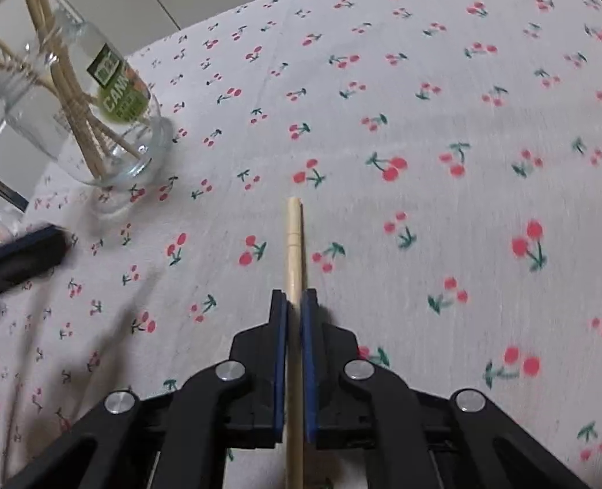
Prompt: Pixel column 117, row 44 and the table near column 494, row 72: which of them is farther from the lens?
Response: pixel column 117, row 44

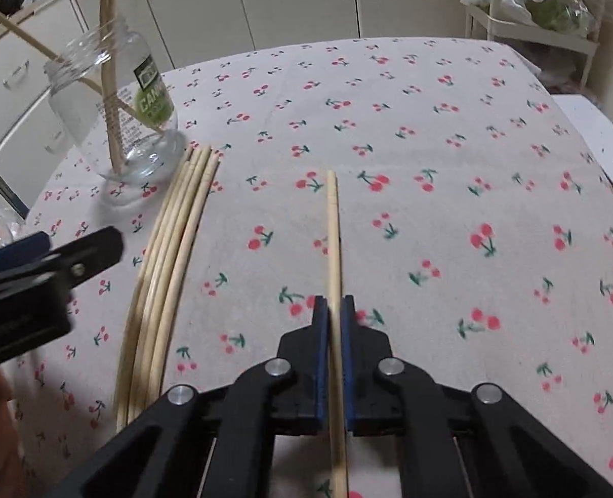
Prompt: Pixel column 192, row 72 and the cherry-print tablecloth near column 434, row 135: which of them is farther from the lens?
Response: pixel column 192, row 72

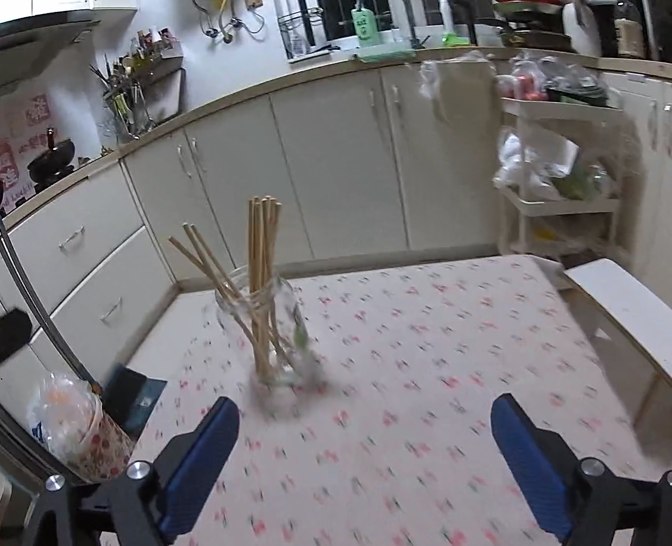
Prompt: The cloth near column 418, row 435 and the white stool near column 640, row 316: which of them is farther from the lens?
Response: the white stool

